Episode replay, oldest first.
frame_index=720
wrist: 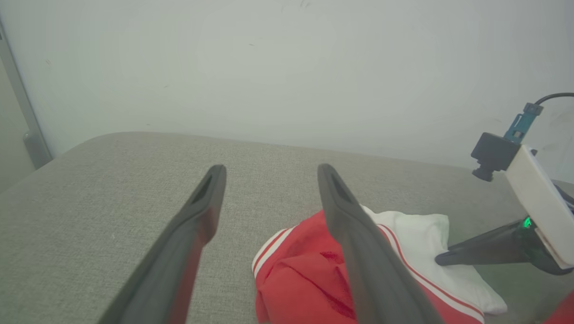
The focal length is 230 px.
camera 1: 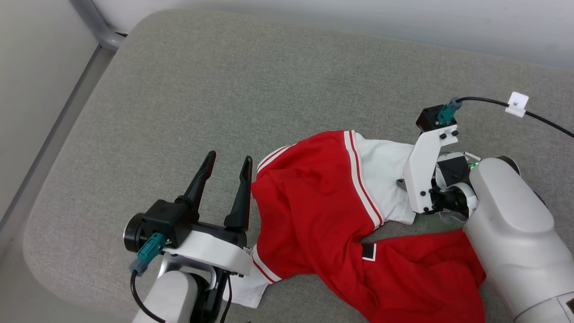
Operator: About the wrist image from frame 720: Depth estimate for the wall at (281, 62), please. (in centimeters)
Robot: 52.5
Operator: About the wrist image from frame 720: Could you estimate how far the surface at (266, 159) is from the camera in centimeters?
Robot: 39.2
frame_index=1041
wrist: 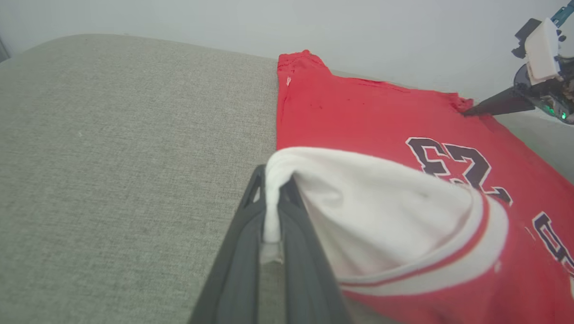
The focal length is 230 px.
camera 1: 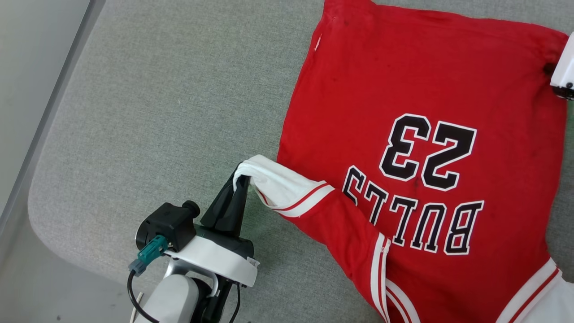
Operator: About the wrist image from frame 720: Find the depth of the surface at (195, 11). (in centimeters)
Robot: 47.0
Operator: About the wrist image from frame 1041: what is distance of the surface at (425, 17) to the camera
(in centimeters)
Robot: 47.2
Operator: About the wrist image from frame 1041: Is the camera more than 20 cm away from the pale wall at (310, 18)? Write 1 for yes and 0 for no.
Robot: 1
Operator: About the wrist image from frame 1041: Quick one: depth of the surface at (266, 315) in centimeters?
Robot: 12.4
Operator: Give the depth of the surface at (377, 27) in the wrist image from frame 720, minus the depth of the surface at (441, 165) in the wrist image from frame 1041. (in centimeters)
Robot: 25.9
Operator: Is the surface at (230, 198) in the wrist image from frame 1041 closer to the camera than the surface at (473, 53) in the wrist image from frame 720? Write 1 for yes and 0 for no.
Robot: 1
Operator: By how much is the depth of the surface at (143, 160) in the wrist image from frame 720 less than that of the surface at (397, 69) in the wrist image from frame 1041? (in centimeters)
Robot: 20.3
